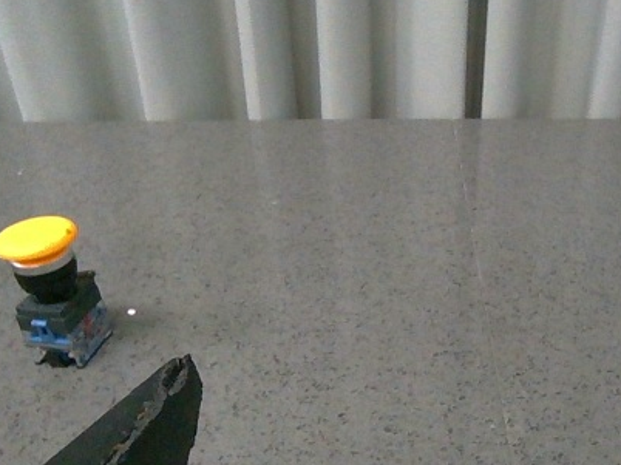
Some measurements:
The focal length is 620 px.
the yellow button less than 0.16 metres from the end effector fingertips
No

